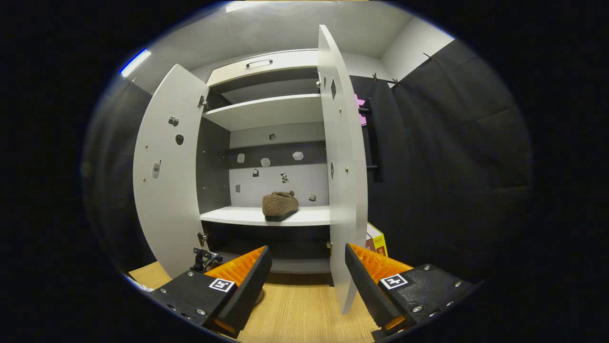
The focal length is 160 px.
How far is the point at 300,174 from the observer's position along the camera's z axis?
789 mm

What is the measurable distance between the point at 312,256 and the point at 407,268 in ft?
2.189

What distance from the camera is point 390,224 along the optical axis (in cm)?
79.6

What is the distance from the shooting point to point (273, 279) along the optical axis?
21.77 inches

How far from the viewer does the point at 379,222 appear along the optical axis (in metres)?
0.808

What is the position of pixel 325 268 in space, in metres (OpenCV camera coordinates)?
(0.085, 0.453, 0.540)

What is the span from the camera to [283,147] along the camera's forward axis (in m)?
0.794

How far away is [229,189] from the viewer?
785 millimetres

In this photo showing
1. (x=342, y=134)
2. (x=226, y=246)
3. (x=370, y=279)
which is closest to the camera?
(x=370, y=279)

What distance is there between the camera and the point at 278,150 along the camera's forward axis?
79.5cm

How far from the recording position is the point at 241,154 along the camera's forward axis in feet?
2.614

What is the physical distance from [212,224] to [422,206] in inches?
44.33

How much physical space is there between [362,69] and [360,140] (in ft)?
6.472

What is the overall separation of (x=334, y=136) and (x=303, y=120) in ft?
1.580

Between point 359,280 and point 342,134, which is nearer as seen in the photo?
point 359,280

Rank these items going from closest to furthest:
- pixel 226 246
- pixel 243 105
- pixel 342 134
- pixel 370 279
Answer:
pixel 370 279
pixel 342 134
pixel 243 105
pixel 226 246

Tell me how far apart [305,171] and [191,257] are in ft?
2.308

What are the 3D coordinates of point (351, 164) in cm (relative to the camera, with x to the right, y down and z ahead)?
(6.3, -1.7, 20.4)

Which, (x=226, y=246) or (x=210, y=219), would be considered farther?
(x=226, y=246)

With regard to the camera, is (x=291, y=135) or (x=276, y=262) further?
(x=291, y=135)

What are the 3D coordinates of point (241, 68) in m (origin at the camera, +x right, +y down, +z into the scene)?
(-0.271, -0.511, 0.456)

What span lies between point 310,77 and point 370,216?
0.880 m

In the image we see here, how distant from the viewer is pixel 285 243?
0.749 meters
